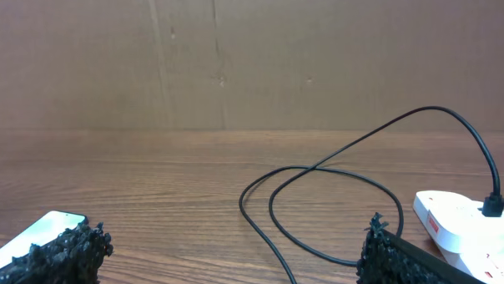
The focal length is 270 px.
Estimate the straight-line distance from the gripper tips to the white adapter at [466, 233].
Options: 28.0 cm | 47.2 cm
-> 28.0 cm
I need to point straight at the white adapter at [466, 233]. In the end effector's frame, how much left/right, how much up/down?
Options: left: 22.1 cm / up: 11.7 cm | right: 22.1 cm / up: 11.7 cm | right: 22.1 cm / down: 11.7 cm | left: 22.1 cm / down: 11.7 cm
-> right: 22.1 cm / down: 11.7 cm
